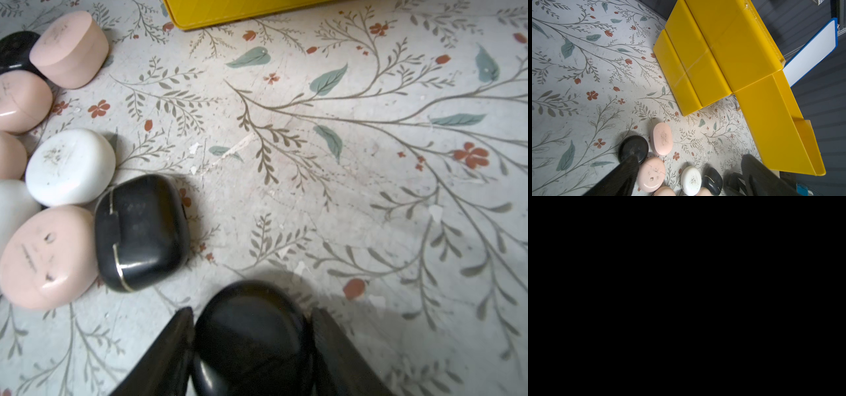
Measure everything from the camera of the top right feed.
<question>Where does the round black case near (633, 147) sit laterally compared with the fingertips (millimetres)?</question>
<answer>left by 92mm</answer>
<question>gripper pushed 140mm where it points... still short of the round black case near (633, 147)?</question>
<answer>nope</answer>
